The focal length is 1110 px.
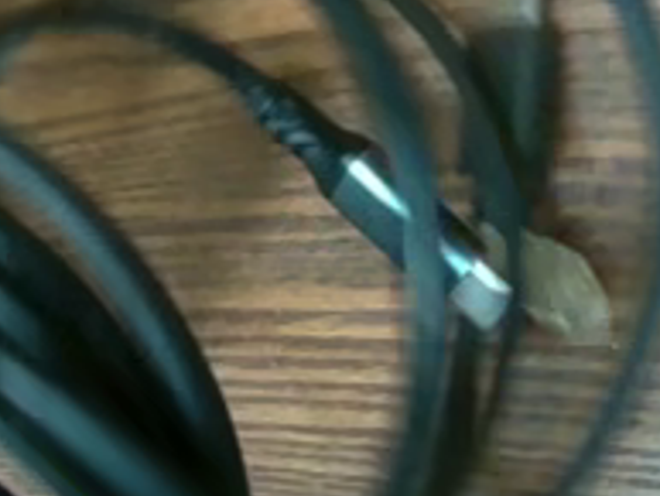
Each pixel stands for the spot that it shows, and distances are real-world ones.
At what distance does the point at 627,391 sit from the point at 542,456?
18 mm

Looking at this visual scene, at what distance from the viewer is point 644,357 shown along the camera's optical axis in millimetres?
160

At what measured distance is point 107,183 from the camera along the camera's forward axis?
202 mm

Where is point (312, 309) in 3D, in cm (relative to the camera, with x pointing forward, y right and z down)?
(18.7, -0.3, 1.1)

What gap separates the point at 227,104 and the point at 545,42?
0.055 metres

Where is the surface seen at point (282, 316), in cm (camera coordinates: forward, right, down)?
(19.0, -0.8, 1.2)

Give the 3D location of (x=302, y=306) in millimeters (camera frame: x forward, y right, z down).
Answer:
(187, -5, 10)

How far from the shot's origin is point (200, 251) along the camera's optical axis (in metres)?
0.195

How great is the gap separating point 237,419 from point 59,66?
7.1 cm

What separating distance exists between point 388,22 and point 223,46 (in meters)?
0.030

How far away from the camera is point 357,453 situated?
19.0 cm

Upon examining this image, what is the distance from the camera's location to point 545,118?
158mm

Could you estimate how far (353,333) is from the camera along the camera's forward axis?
184mm

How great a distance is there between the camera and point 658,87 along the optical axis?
0.149 m

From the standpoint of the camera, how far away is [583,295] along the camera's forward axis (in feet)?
0.532

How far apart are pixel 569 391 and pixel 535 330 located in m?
0.011

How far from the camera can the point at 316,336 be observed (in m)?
0.188
